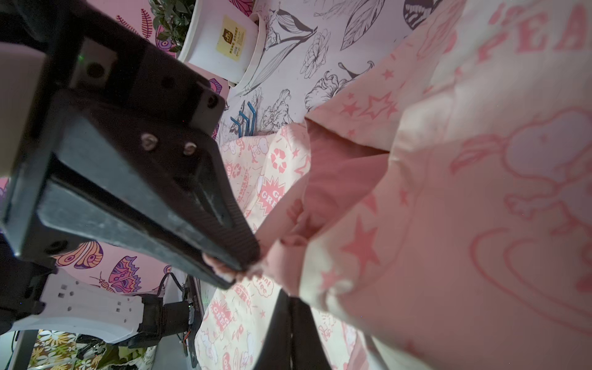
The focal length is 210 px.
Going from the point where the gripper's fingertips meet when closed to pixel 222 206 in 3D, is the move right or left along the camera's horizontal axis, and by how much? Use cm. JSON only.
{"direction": "left", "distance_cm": 3.3}

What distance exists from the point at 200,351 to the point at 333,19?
0.578 metres

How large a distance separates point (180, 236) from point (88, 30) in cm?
7.8

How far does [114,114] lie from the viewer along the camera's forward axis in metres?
0.077

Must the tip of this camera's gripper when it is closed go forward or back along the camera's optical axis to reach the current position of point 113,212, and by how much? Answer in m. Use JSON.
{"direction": "back", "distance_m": 0.019}

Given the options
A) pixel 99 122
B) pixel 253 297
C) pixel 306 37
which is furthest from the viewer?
pixel 306 37

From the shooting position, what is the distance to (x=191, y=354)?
467 mm

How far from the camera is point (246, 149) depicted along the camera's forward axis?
1.249 ft

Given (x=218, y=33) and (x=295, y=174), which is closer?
(x=295, y=174)

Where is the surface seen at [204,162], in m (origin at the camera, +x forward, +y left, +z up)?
(0.112, 0.047, 0.009)

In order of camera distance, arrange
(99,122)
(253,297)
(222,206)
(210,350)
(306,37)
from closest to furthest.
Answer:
(99,122), (222,206), (253,297), (306,37), (210,350)

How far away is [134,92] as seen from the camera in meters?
0.092

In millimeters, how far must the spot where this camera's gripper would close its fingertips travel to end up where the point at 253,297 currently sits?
245

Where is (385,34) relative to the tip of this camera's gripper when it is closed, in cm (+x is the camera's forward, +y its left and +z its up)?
(12.4, -9.9, 19.6)

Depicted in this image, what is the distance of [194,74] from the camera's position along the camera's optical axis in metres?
0.110

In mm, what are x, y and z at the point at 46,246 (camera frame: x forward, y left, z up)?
(92, 108, -27)

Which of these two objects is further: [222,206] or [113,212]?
[222,206]

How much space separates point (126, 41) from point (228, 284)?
0.327 feet

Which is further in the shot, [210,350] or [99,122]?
[210,350]

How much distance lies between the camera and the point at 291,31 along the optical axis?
1.239ft

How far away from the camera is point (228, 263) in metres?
0.076

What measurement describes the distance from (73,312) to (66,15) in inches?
16.57

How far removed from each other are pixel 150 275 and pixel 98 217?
88.3 cm

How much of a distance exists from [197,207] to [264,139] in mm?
279

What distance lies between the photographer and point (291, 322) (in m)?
0.073

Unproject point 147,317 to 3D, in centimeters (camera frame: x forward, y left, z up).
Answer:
(43.9, 30.3, -26.8)

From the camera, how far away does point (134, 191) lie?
0.072 metres
